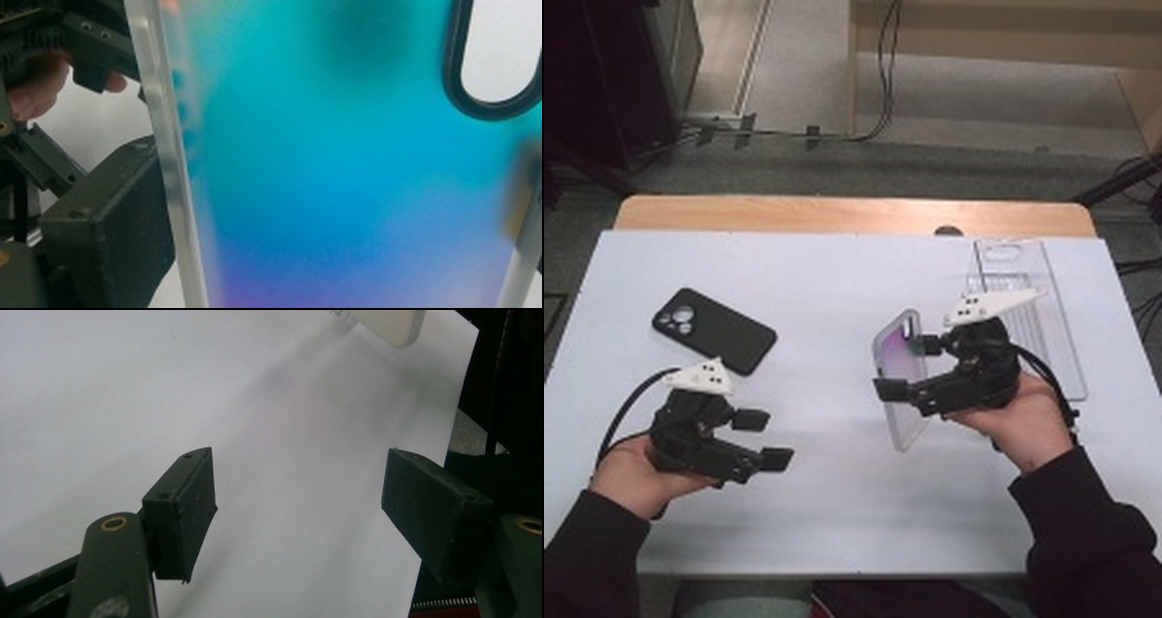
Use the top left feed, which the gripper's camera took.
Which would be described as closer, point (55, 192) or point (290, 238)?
point (290, 238)

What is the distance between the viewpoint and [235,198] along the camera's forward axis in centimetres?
8.3

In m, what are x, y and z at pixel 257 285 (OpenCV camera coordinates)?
(-0.003, 0.028, 0.092)

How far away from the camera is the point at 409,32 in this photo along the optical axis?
0.066 m

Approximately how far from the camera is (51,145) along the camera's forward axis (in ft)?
0.640

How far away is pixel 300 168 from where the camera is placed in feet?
0.259

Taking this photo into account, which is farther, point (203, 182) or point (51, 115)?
point (51, 115)

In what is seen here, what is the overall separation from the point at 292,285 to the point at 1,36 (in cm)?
19.6

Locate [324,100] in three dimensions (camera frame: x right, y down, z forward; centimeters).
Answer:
(0.9, -0.9, 7.3)

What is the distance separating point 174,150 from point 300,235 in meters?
0.029

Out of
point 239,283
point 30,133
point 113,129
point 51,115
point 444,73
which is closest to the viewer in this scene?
point 444,73

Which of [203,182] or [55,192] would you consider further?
[55,192]

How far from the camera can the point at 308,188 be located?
8.0 centimetres

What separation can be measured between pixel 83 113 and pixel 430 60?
1.317 feet

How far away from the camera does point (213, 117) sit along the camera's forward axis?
7.7 cm

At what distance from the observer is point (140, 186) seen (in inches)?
3.11

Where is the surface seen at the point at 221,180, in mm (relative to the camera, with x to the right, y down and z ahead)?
(-9, 5, 82)

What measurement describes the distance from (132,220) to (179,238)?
0.63 inches

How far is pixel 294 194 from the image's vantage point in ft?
0.266

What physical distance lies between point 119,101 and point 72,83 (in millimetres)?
85

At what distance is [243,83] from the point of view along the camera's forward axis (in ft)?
0.243

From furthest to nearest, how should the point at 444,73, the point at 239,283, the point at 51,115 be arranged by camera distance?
the point at 51,115
the point at 239,283
the point at 444,73
